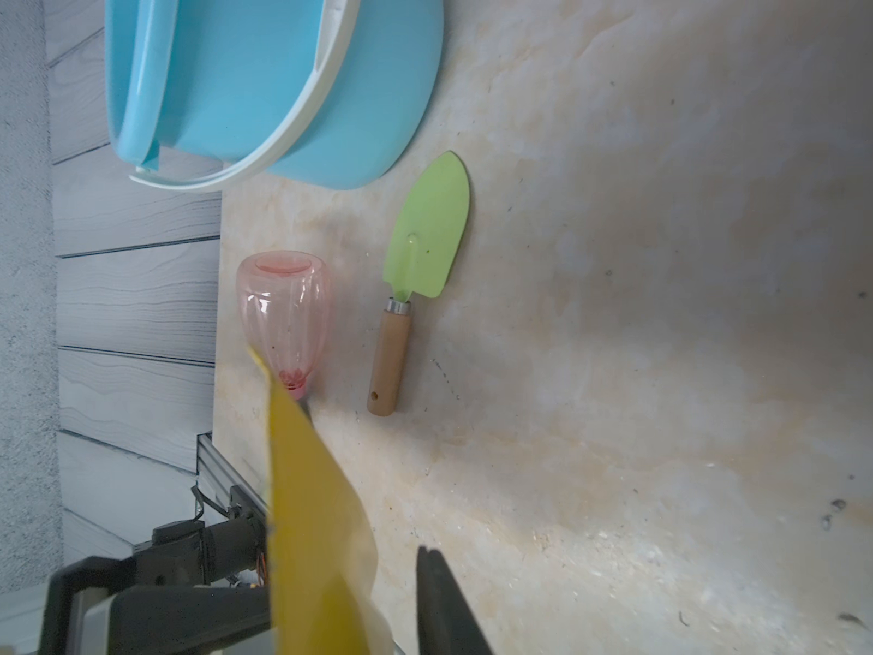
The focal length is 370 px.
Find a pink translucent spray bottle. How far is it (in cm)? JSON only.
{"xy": [280, 278], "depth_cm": 30.4}
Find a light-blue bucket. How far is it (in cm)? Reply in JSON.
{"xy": [291, 87], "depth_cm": 19.6}
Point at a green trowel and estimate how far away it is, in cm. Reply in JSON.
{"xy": [430, 226], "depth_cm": 26.0}
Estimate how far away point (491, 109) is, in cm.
22.9
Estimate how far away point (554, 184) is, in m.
0.20
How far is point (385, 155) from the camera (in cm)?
26.9
